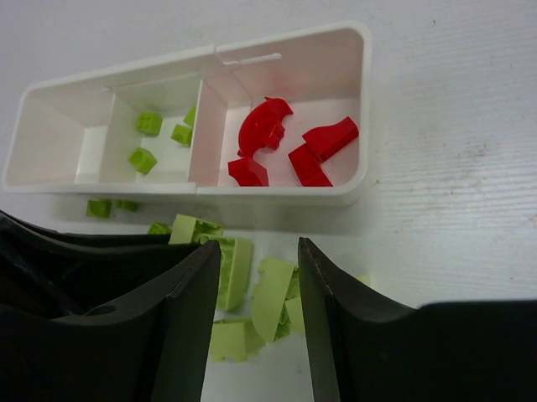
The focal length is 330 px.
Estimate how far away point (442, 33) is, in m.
0.22
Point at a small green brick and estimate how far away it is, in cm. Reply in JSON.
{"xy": [157, 228], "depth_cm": 26.6}
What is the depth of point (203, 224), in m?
0.23
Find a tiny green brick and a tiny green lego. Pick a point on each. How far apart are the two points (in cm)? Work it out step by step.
Tiny green brick: pixel (97, 208), depth ~ 29.8 cm
Tiny green lego: pixel (143, 159), depth ~ 27.6 cm
Difference in the image plane ~ 6.5 cm
Depth difference = 29.8 - 27.6 = 2.2 cm
Total distance = sqrt(difference in the image plane**2 + depth difference**2) = sqrt(6.5**2 + 2.2**2) = 6.9 cm
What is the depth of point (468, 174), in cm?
19.5
